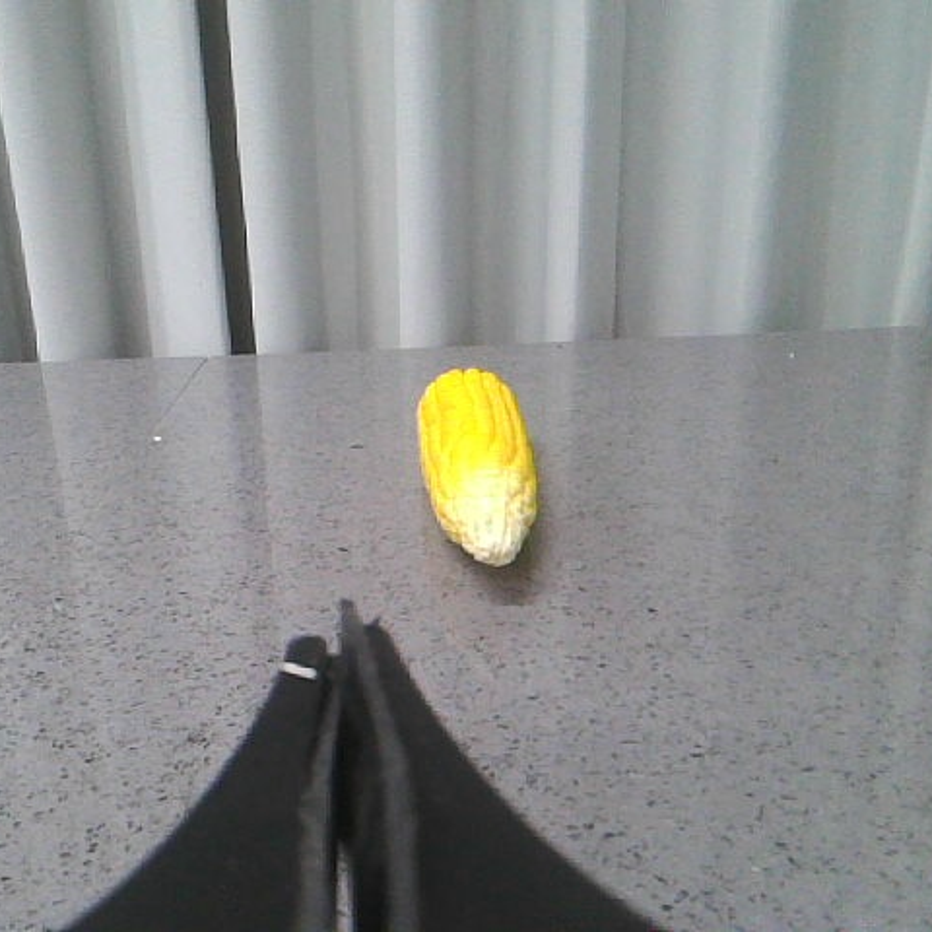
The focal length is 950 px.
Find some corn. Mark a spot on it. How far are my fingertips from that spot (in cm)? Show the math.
Where the fingertips would meet: at (350, 705), depth ≈ 11.7 cm
Corn: at (478, 465), depth ≈ 37.7 cm
Ahead = object depth - fingertip depth = 37.7 - 11.7 = 26.0 cm
Right of the fingertips ≈ 5.7 cm
Down from the fingertips ≈ -2.3 cm
Straight-line distance = √(ahead² + right² + down²) = √(26.0² + 5.7² + (-2.3)²) = 26.7 cm
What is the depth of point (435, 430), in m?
0.431
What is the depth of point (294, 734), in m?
0.088
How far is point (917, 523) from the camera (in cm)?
40.1
